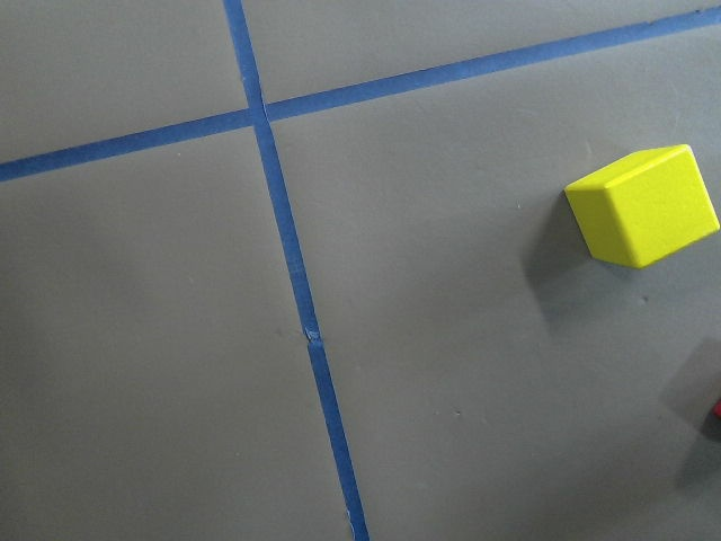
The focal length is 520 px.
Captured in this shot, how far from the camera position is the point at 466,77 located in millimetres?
304

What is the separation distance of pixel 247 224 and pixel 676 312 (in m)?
0.272

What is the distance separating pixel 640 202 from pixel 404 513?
233 millimetres

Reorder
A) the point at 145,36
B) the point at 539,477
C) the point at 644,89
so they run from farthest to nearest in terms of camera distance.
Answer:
the point at 539,477, the point at 644,89, the point at 145,36

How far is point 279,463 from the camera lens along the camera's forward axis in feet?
1.068

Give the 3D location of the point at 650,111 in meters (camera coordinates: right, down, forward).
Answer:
(0.174, -0.097, 0.313)

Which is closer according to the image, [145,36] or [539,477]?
[145,36]

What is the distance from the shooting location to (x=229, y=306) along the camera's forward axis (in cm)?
31.1

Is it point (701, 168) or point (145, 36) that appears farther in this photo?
point (701, 168)

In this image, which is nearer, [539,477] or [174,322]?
[174,322]

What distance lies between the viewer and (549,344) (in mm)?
328

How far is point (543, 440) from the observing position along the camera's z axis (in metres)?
0.336

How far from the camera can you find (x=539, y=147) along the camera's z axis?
0.312 m

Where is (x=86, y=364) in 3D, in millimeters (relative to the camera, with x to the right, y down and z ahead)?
(-163, 54, 310)

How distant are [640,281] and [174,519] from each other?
326 millimetres

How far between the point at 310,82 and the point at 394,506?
265 millimetres

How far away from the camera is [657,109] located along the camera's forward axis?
313 millimetres

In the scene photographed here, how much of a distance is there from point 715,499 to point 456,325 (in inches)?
8.58

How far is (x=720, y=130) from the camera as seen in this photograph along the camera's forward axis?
1.041ft

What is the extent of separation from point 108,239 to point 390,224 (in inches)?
6.43

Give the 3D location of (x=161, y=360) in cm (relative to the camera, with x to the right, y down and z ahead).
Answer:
(-11.9, 5.2, 31.2)

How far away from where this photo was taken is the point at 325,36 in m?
0.296

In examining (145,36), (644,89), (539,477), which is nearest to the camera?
(145,36)
